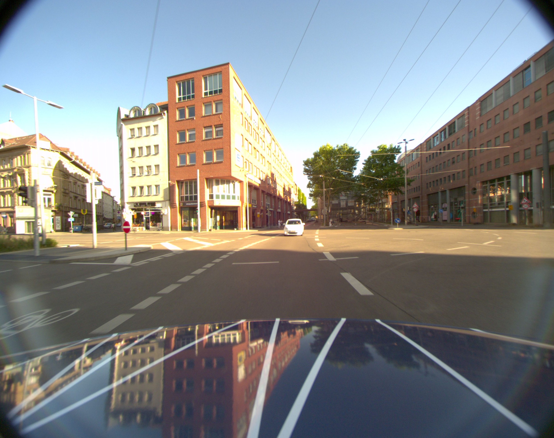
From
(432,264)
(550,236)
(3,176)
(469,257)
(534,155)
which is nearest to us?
(432,264)

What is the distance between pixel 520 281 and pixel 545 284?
1.57 ft

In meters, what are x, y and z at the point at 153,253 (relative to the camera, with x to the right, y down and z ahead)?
(-6.34, 1.65, 9.86)

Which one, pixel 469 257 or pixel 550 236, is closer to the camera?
pixel 469 257

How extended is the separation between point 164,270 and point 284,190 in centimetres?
5423

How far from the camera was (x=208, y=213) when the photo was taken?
88.6ft

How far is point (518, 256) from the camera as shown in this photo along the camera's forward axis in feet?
31.9

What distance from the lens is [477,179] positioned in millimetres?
31585

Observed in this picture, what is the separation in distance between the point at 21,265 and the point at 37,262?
528mm

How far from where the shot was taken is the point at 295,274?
8136 millimetres

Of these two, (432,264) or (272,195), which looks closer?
(432,264)

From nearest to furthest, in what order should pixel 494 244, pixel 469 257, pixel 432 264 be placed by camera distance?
pixel 432 264
pixel 469 257
pixel 494 244

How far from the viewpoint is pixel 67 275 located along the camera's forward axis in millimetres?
6479

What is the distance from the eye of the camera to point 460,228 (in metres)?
35.9

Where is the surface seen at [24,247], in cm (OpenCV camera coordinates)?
(-1396, 144, 1071)

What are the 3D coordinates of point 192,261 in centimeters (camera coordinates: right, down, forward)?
(-342, 160, 778)

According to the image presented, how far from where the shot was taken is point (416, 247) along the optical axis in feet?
44.4

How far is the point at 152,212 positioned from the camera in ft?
95.2

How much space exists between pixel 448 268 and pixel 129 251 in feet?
49.5

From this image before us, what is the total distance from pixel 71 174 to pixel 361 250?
60.0 m

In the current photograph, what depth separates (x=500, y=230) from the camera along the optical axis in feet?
91.2

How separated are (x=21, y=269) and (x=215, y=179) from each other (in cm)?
2090

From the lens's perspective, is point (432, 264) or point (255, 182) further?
point (255, 182)
